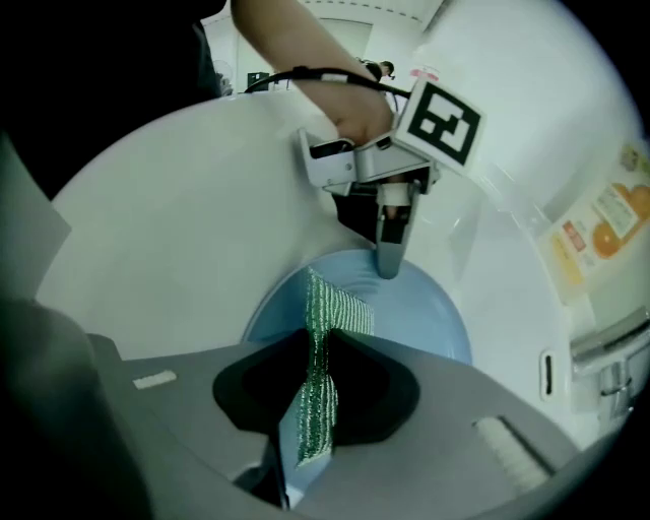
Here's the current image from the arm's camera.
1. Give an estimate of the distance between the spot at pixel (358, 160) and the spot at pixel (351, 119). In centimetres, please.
Around 5.3 centimetres, point to point.
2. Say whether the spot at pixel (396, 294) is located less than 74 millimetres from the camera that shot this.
Nope.
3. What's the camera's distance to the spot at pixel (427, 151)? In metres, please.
I'd say 0.082 metres.
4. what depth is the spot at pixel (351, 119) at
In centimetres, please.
That's 11.2 centimetres.
